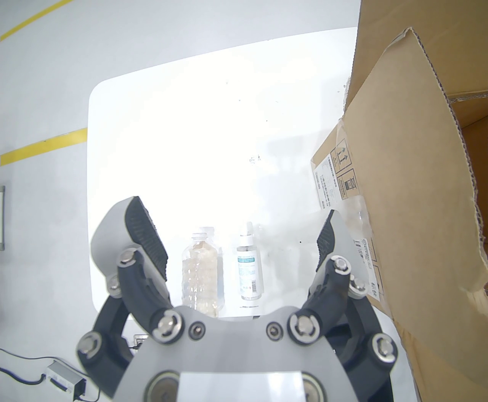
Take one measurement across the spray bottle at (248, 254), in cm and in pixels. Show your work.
Real size ≈ 13.9 cm
Edges: (246, 224), (252, 301)
Size in pixels = √((252 − 246)² + (301 − 224)²) = 77 px
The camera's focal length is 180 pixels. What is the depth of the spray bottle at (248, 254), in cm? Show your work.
Depth = focal length × real size / size in pixels = 180 × 13.9 / 77 = 32.5 cm
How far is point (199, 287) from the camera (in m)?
0.362
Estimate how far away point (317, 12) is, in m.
1.064
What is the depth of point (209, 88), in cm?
40.7
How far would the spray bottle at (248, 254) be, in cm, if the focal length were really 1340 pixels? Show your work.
Depth = focal length × real size / size in pixels = 1340 × 13.9 / 77 = 241.9 cm
